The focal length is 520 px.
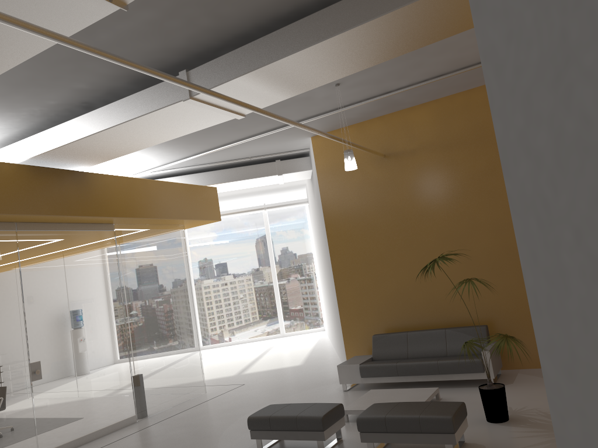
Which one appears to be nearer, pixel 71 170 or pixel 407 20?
pixel 407 20

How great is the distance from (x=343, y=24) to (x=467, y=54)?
290 cm

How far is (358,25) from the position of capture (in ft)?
15.3

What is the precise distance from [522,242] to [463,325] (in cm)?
737

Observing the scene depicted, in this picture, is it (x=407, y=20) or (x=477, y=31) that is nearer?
(x=477, y=31)

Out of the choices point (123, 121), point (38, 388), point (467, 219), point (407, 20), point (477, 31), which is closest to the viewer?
point (477, 31)

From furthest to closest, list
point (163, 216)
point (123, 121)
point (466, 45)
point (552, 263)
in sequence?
point (163, 216), point (466, 45), point (123, 121), point (552, 263)

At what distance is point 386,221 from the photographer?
9.07 metres

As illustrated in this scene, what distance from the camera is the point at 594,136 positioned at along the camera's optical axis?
3.57 feet

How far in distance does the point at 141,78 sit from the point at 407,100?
4386 mm

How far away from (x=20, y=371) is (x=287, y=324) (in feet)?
36.4

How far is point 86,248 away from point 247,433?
12.6 ft

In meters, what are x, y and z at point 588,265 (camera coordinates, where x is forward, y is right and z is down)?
(1.18, 0.66, 0.10)

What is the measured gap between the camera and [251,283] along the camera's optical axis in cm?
1758

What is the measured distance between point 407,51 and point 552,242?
4478 millimetres

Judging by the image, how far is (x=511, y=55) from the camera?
1.40 metres

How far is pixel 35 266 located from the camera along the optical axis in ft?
24.3

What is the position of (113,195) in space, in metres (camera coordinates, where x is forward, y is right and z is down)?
(8.22, -2.95, -0.45)

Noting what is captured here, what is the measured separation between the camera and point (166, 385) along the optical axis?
29.9ft

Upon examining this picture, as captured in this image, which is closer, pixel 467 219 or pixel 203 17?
pixel 203 17

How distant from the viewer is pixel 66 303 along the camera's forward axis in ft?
25.4

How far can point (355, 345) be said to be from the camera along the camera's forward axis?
30.6 ft

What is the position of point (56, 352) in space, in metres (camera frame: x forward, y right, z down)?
(7.45, -3.48, 1.85)
